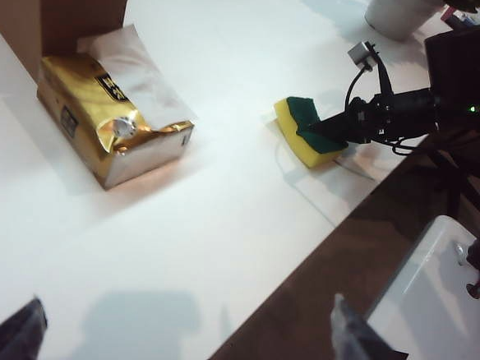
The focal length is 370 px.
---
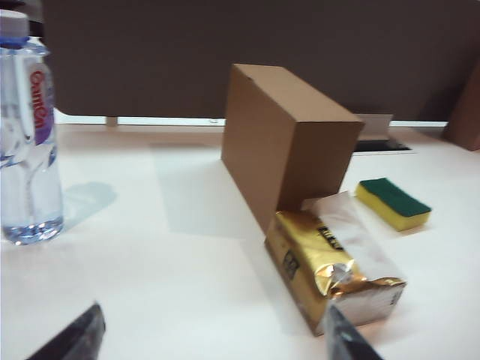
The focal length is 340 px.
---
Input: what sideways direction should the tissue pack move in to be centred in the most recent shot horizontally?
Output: left
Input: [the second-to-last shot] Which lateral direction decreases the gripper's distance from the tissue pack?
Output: left
